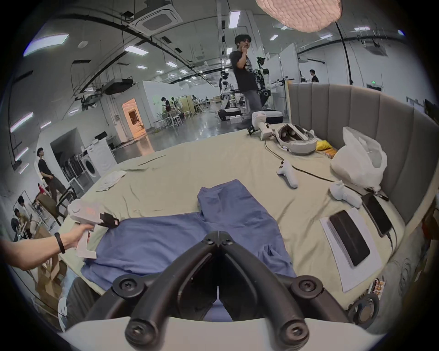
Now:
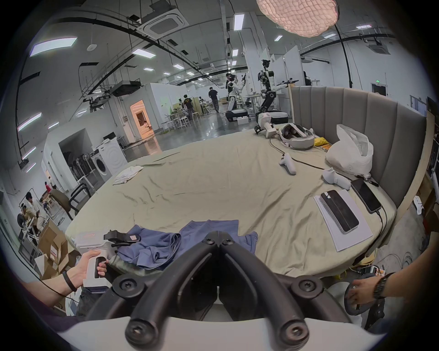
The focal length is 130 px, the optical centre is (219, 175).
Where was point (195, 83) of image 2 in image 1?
[189, 81]
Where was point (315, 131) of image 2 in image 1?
[316, 133]
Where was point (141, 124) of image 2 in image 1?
[133, 123]
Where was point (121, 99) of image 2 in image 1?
[113, 98]
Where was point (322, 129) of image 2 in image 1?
[324, 131]
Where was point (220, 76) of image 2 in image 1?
[214, 75]
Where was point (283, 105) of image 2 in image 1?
[277, 104]
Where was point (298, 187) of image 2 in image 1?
[301, 206]
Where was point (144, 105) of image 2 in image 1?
[136, 103]
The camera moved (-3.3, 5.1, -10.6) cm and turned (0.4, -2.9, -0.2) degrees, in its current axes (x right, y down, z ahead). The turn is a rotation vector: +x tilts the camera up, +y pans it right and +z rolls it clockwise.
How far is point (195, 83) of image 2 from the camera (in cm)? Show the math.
Same point in image 1: (189, 81)
Lens distortion: too large to triangulate
Depth by eye ~ 620.8 cm
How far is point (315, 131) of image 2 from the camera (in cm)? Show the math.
Same point in image 1: (316, 133)
Lens distortion: too large to triangulate
Depth by eye ~ 73.0 cm
